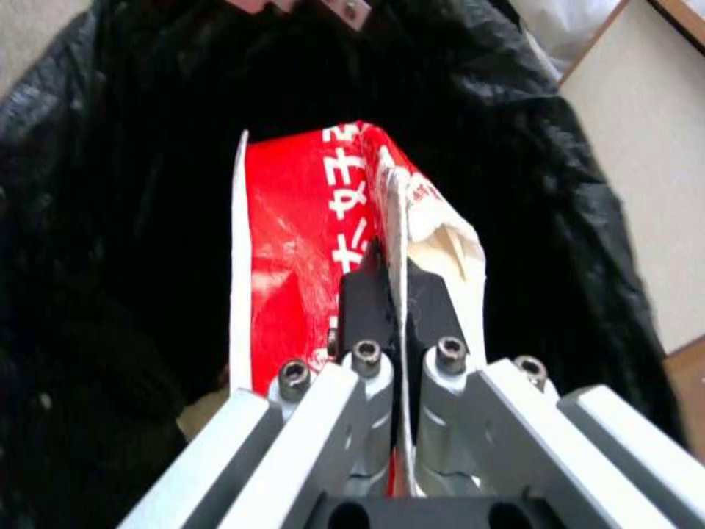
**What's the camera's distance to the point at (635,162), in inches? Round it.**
17

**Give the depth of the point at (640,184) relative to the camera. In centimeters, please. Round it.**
42

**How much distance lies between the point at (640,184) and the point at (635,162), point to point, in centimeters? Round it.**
3

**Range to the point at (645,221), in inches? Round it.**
16

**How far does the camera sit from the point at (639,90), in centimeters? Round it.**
45

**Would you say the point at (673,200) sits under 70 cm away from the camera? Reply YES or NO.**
YES

